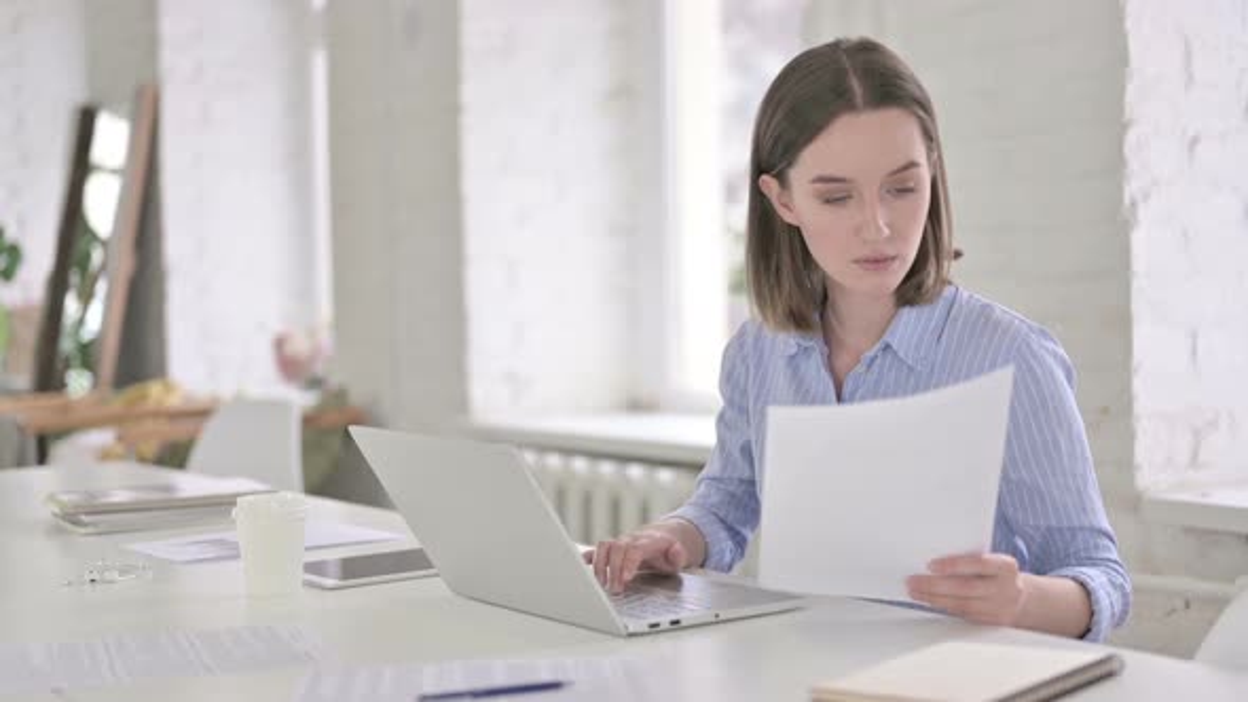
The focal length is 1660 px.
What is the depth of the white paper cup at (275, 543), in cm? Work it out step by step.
Edge pixels: (271, 492), (271, 595)
Real size ≈ 10.3 cm
Size in pixels = 595 - 492 = 103 px
Distance from the camera = focal length × real size / size in pixels = 1660 × 10.3 / 103 = 166.0 cm
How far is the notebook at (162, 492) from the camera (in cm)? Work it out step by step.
Edge pixels: (50, 503), (271, 486)
Real size ≈ 30.6 cm
Size in pixels = √((271 - 50)² + (503 - 486)²) = 222 px
Distance from the camera = focal length × real size / size in pixels = 1660 × 30.6 / 222 = 228.8 cm
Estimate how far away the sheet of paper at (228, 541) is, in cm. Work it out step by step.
Edge pixels: (143, 555), (377, 529)
Real size ≈ 28.5 cm
Size in pixels = √((377 - 143)² + (555 - 529)²) = 235 px
Distance from the camera = focal length × real size / size in pixels = 1660 × 28.5 / 235 = 201.3 cm
